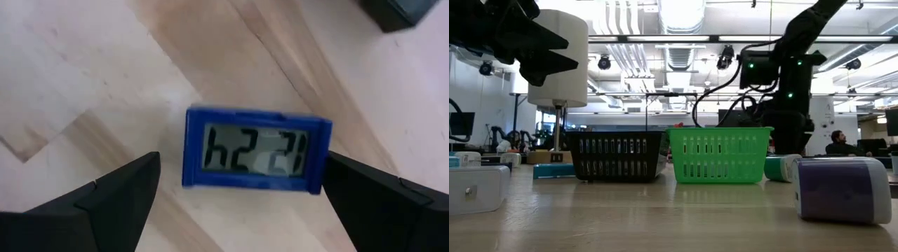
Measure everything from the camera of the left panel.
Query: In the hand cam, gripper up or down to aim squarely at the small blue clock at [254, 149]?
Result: Up.
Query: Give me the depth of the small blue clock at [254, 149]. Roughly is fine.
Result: 0.10 m.
